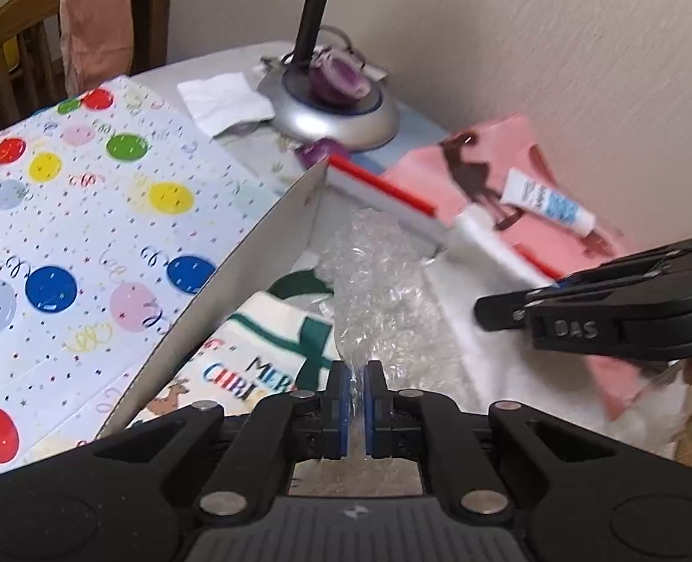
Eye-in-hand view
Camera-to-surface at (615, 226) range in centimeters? Roughly 51.8 centimetres.
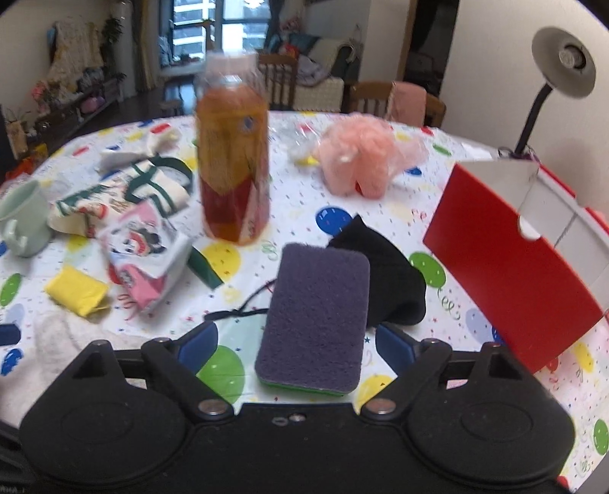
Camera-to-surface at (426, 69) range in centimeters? Roughly 291.0 centimetres.
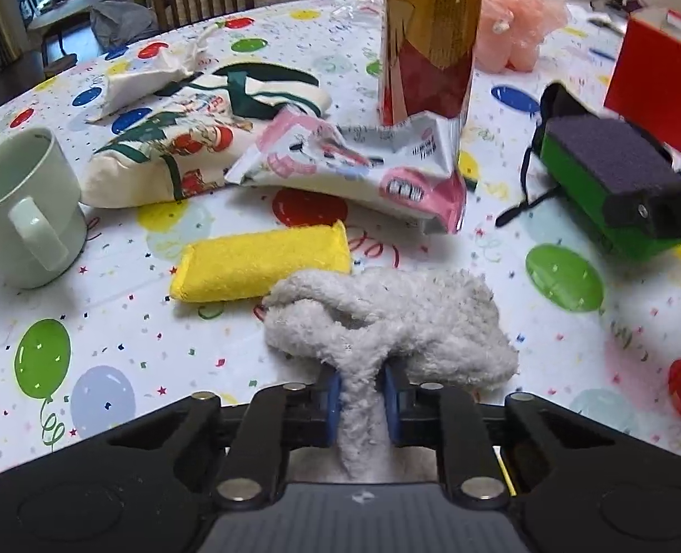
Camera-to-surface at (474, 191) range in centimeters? Roughly 25.0 centimetres.
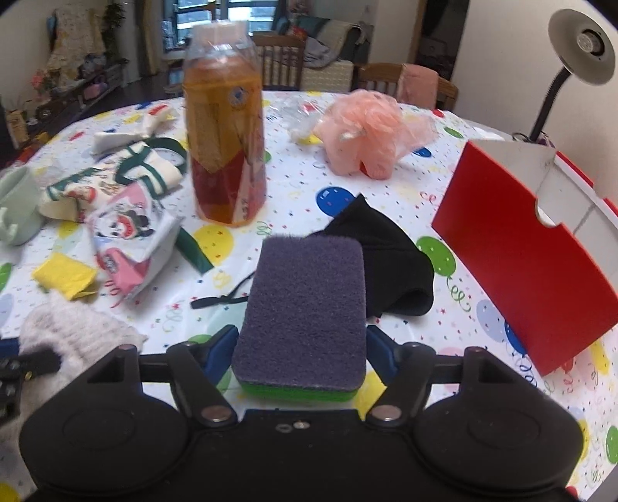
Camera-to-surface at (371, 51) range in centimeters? Roughly 156.3 centimetres.
